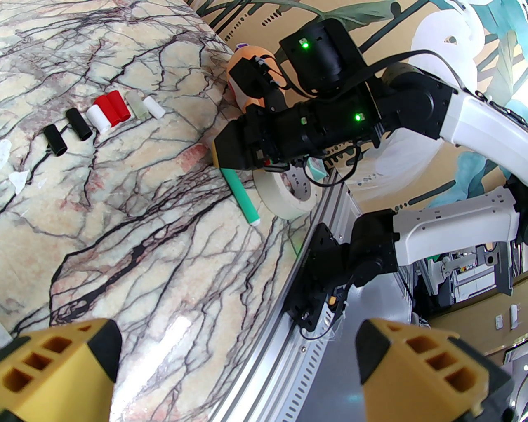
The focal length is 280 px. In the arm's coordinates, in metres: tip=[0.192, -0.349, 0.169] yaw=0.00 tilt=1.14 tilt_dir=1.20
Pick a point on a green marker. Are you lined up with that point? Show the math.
Green marker: at (250, 213)
Where the gripper would land if it went straight down: (113, 332)
Offset right in the image: about 0.153 m
Offset up in the image: about 0.163 m
Image right, in the arm's axes = (cos(yaw), sin(yaw)) = (cos(0.00), sin(0.00)) = (1.000, 0.000)
Image up, in the arm's axes = (-sin(yaw), cos(yaw)) = (0.000, 1.000)
Move = offset right * image right + offset up * image up = 0.153 * (1.000, 0.000) + 0.163 * (0.000, 1.000) = (0.153, 0.163) m
Goal = tip + move = (0.192, -0.349) + (0.153, 0.163) = (0.345, -0.186) m
Distance to move = sqrt(0.153^2 + 0.163^2) = 0.224 m
Lined up (within 0.02 m)? 0.224 >= 0.02, so no
